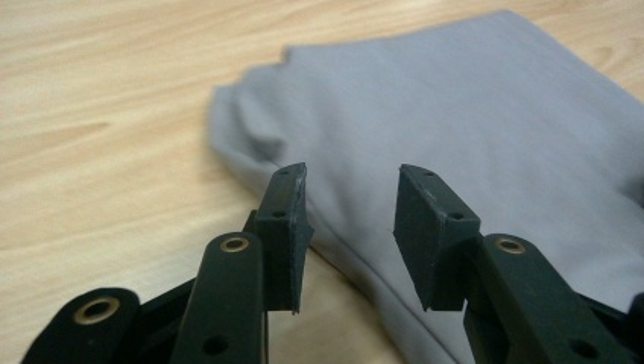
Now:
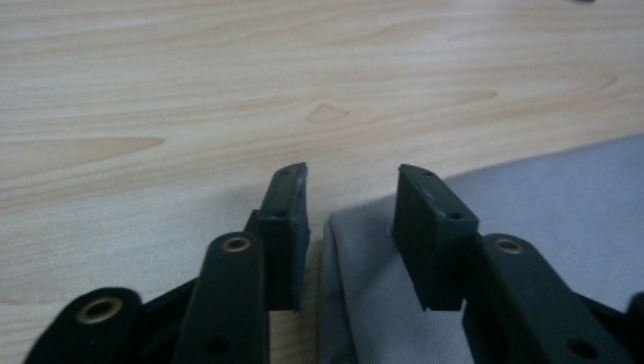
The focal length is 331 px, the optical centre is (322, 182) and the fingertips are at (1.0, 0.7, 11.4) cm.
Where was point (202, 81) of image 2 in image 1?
[136, 77]
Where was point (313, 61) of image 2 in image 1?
[228, 48]
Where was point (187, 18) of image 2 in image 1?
[119, 33]
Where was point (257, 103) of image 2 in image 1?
[184, 86]
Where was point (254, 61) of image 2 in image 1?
[178, 56]
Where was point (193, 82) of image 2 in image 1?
[128, 79]
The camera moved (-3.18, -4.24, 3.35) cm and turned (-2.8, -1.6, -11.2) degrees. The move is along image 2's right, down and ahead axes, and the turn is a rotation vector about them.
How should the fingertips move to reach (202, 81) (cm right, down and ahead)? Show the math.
In image 1: (136, 77)
Lens distortion: small
With the camera's turn undone = (136, 77) rotated by (2.8, 1.6, 11.2) degrees = (170, 27)
Disparity in y = 27 - 81 = -54 px
Pixels from centre = 27 - 182 = -155 px
Depth = (focal length * move down - pixels from centre * move ahead) / disparity = (331 * (-4.24) - (-155) * 3.35) / (-54) = (-1403.44 - (-519.25)) / (-54) = -884.19 / (-54) = 16.4 cm
Right of the camera = (x - centre x) * depth / focal length = (202 - 322) * 16.4 / 331 = -5.9 cm
Down from the camera = (y - centre y) * depth / focal length = (81 - 182) * 16.4 / 331 = -5.0 cm
Offset = (right, down, depth) - fingertips = (-5.9, -5.0, 16.4) - (1.0, 0.7, 11.4) = (-6.9, -5.7, 5.0) cm
Between the fingers? no
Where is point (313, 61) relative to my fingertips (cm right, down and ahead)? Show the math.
In image 1: (228, 48)
Lens distortion: small
With the camera's turn undone = (228, 48) rotated by (2.8, 1.6, 11.2) degrees = (266, 15)
Disparity in x = 266 - 313 = -47 px
Pixels from centre = 266 - 322 = -56 px
Depth = (focal length * move right - pixels from centre * move ahead) / disparity = (331 * (-3.18) - (-56) * 3.35) / (-47) = (-1052.58 - (-187.6)) / (-47) = -864.98 / (-47) = 18.4 cm
Right of the camera = (x - centre x) * depth / focal length = (313 - 322) * 18.4 / 331 = -0.5 cm
Down from the camera = (y - centre y) * depth / focal length = (61 - 182) * 18.4 / 331 = -6.7 cm
Offset = (right, down, depth) - fingertips = (-0.5, -6.7, 18.4) - (1.0, 0.7, 11.4) = (-1.5, -7.4, 7.0) cm
Between the fingers? no
